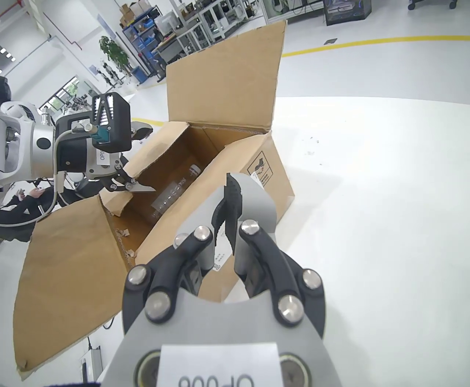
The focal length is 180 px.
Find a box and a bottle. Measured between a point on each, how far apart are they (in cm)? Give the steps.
Box: pixel (224, 117), depth ≈ 27.4 cm
Bottle: pixel (175, 190), depth ≈ 43.5 cm
Offset in the image plane ≈ 17.3 cm
Depth offset = 43.5 − 27.4 = 16.1 cm
Total distance = √(offset in the image plane² + depth offset²) = √(17.3² + 16.1²) = 23.6 cm
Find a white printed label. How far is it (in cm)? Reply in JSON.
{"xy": [222, 249], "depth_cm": 24.4}
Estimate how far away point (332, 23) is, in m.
2.045
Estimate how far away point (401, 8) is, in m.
1.574
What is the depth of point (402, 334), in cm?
16.9
